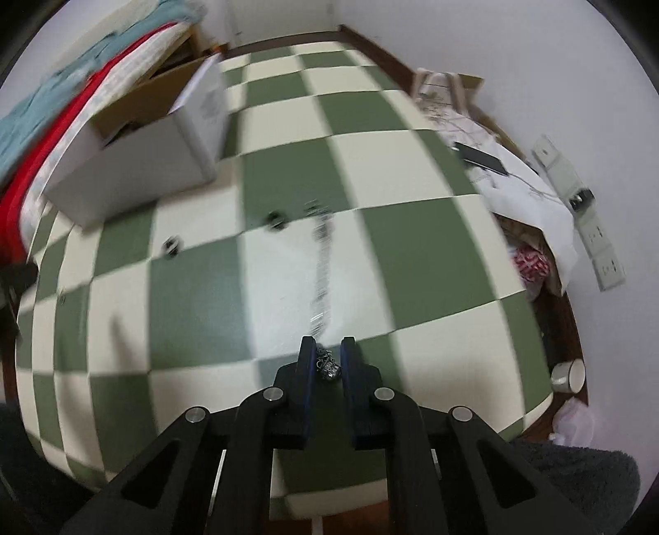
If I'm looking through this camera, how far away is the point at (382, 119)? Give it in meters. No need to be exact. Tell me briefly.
The range from the camera to the point at (382, 119) is 0.20 m.
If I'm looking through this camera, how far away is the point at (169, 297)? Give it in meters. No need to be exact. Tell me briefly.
The range from the camera to the point at (169, 297) is 0.15 m.
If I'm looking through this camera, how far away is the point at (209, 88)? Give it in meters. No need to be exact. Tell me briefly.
The range from the camera to the point at (209, 88) is 0.15 m.
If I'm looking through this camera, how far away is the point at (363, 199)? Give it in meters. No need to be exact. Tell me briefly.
The range from the camera to the point at (363, 199) is 0.17 m.
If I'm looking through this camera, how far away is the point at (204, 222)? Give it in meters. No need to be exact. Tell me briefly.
The range from the camera to the point at (204, 222) is 0.16 m.
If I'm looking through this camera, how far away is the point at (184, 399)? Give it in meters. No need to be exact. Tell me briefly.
The range from the camera to the point at (184, 399) is 0.12 m.
